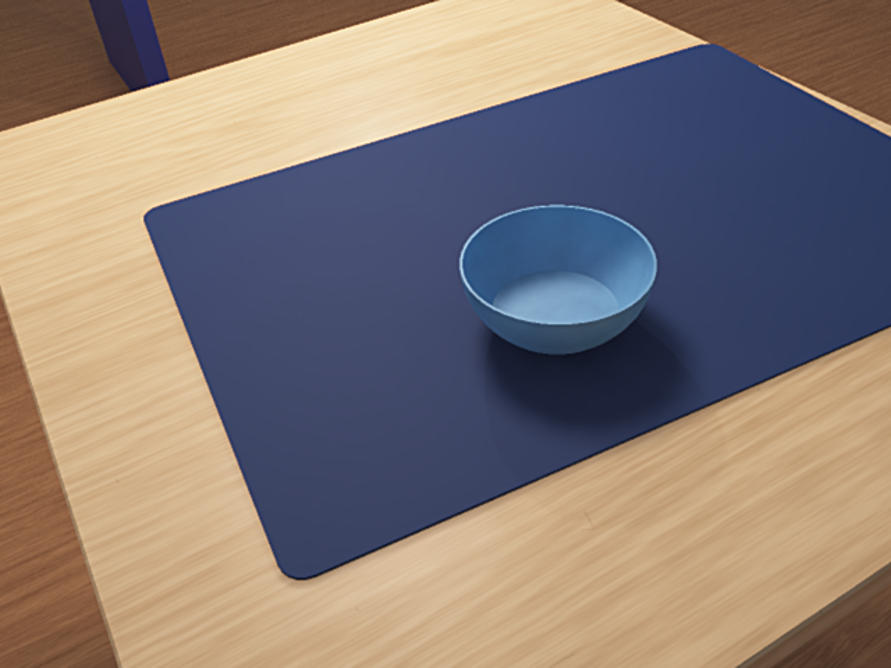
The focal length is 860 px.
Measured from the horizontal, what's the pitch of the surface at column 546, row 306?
about 0 degrees
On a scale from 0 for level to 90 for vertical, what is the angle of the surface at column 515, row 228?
about 77 degrees
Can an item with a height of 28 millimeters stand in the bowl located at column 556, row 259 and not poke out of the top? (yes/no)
yes
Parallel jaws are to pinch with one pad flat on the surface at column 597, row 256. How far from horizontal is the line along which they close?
about 33 degrees
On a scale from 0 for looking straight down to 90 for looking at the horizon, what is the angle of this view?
about 48 degrees
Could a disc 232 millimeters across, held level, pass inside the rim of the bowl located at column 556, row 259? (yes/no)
no
